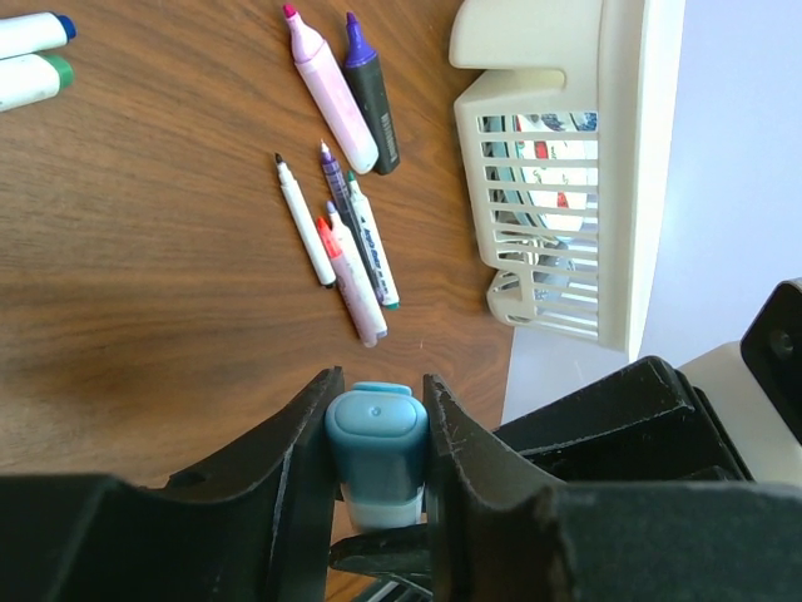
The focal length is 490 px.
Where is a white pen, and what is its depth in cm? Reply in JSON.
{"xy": [291, 191], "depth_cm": 26.6}
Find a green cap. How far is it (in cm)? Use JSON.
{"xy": [63, 68], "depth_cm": 16.4}
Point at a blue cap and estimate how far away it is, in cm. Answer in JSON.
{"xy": [68, 30], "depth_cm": 16.3}
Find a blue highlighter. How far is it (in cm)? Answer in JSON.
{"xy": [377, 425], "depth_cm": 10.8}
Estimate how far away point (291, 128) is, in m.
0.268
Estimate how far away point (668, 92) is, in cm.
58.2
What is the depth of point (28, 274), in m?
0.168
